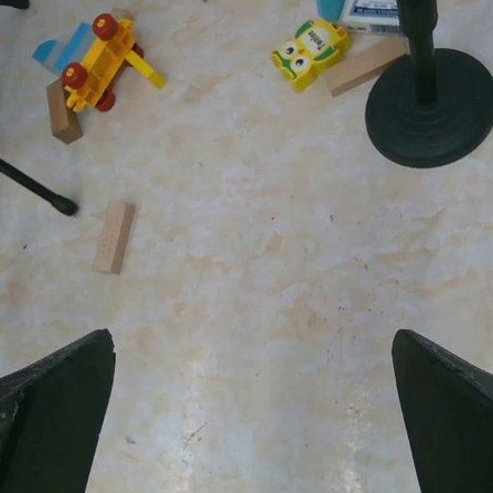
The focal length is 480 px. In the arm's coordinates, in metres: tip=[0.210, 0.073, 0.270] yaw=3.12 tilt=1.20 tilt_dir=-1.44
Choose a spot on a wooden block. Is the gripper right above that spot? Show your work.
Wooden block: pixel (113, 244)
Spot straight below the gripper: (381, 390)
Error right in the image ≈ -0.262 m
Error up in the image ≈ 0.151 m
Image right, in the arm's axes = (cos(yaw), sin(yaw)) = (cos(3.12), sin(3.12)) = (-1.000, 0.022)
Image up, in the arm's axes = (-sin(yaw), cos(yaw)) = (-0.022, -1.000)
Move = error right · image right + error up · image up = -0.262 · (-1.000, 0.022) + 0.151 · (-0.022, -1.000) = (0.259, -0.157) m
Goal = tip + move = (0.210, 0.073) + (0.259, -0.157) = (0.469, -0.084) m
Distance to move = √(0.259² + (-0.157)²) = 0.303 m
Lined up (within 0.02 m)? 0.303 ≥ 0.02, so no
